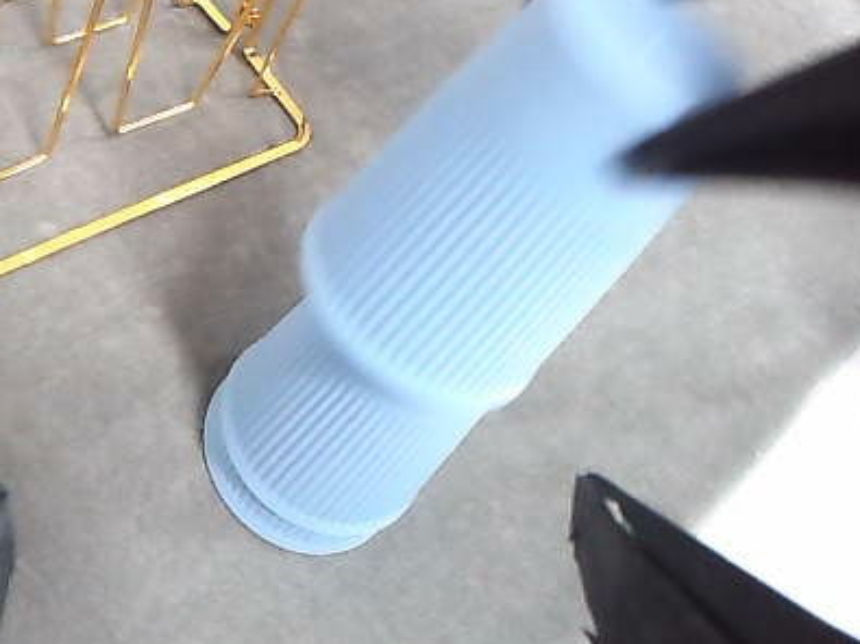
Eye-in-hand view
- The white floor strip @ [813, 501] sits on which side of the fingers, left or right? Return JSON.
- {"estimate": "right"}
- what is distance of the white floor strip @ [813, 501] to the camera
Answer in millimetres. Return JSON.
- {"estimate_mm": 484}
